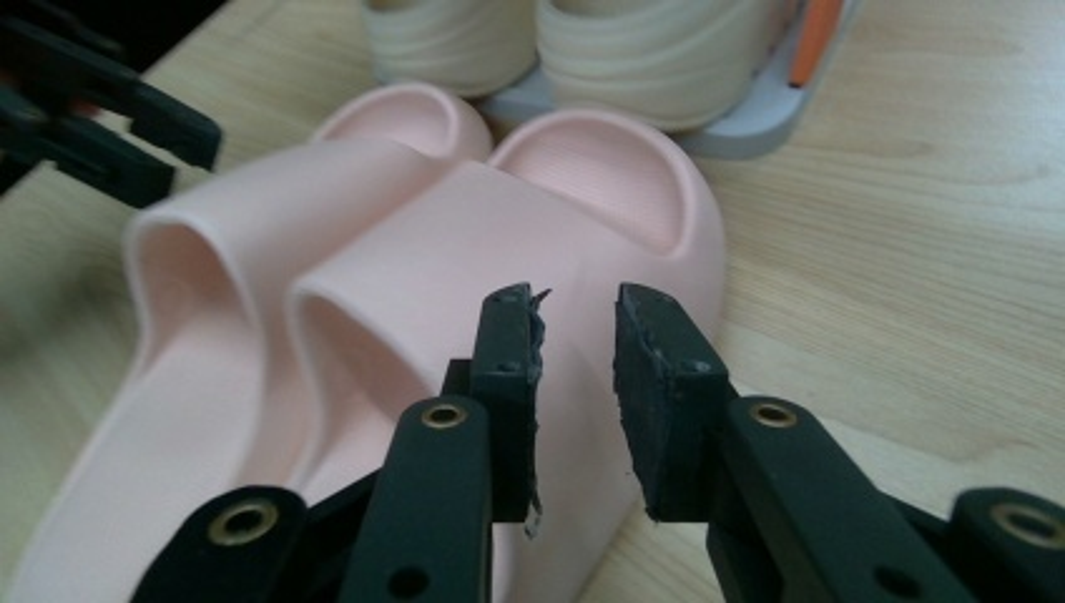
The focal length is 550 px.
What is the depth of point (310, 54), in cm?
38.6
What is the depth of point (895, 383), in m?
0.159
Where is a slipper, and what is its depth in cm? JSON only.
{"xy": [656, 59], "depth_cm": 19.0}
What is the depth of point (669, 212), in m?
0.182
